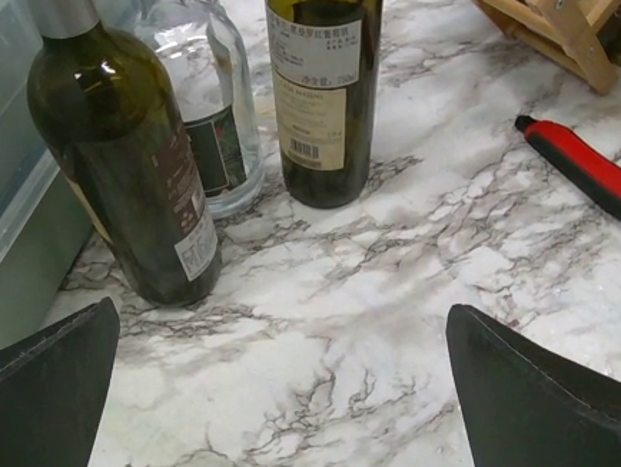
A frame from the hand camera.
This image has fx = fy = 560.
Would cropping away the right half of this picture keep the part of the wine rack at (548, 20) in view?
No.
To drag the wine rack at (548, 20) toward the centre of the photo, which way should it be pulled, right or left?
Left.
